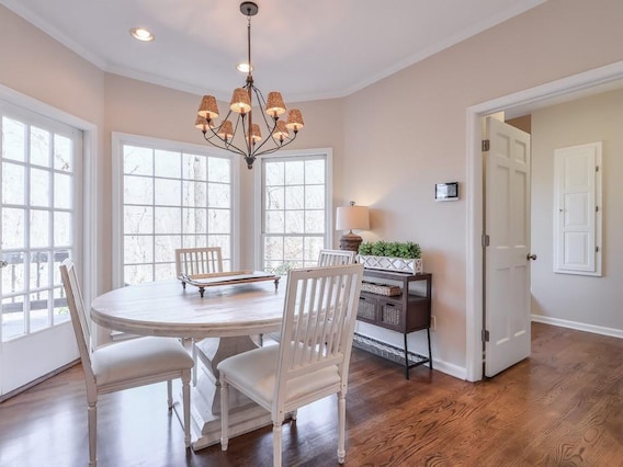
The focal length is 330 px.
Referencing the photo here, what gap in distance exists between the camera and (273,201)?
159 inches

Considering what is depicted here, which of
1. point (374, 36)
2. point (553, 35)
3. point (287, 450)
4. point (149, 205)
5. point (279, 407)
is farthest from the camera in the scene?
point (149, 205)

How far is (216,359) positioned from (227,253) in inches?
75.9

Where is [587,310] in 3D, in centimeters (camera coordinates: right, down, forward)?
(326, 92, 398)

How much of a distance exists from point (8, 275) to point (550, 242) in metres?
5.60

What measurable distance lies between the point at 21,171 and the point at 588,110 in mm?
5759

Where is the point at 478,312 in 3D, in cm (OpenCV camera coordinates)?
(134, 64, 268)

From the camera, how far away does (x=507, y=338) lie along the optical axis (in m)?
2.90

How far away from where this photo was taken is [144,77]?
333cm

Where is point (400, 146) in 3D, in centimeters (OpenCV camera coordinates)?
(86, -84, 320)

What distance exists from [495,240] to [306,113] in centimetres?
243

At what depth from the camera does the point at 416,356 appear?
2999 mm

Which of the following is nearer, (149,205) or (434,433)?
(434,433)

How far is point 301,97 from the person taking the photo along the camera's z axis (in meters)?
3.86

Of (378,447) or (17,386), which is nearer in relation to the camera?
(378,447)

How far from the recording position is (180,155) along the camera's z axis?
12.0 feet

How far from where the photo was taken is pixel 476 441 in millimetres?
1902

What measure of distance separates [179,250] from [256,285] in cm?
90

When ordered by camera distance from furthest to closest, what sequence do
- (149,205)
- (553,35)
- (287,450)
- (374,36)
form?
(149,205), (374,36), (553,35), (287,450)

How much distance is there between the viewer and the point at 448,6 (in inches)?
91.5

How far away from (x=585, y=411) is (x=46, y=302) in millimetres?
4064

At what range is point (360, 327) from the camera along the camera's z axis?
3.60m

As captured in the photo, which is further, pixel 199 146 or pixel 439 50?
pixel 199 146
